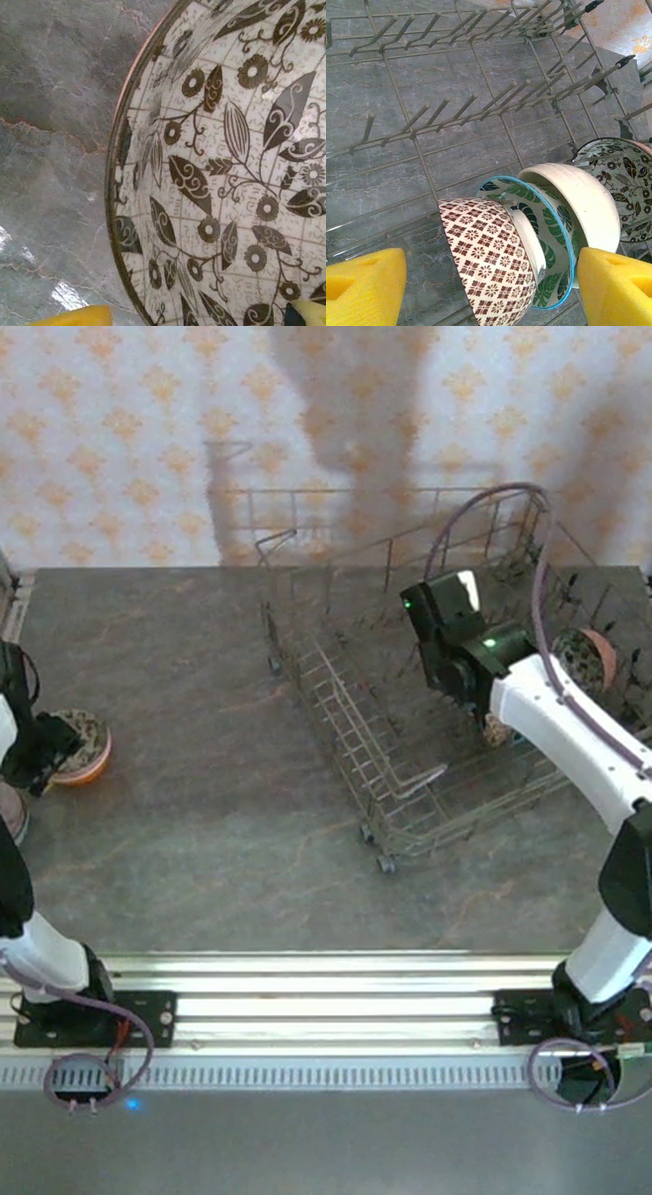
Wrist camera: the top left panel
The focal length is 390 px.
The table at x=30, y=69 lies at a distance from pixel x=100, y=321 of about 10.0 centimetres.
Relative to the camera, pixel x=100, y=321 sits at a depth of 8.3 centimetres.
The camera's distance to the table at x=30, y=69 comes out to 14.7 centimetres.
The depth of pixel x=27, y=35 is 14.4 centimetres.
